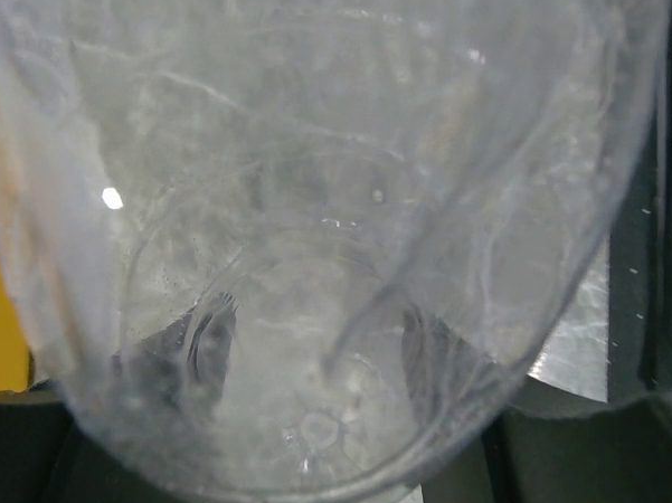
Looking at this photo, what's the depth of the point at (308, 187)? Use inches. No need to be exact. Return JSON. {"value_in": 11}
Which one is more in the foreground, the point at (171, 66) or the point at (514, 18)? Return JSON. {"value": "point at (514, 18)"}
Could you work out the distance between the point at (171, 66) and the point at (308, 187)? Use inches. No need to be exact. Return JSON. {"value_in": 5}
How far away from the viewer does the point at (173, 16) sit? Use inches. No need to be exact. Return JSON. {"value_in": 13}
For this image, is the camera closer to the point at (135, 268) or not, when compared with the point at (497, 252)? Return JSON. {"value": false}
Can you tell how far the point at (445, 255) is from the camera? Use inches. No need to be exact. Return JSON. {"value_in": 11}
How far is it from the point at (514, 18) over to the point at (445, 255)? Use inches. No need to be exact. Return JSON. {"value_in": 6}
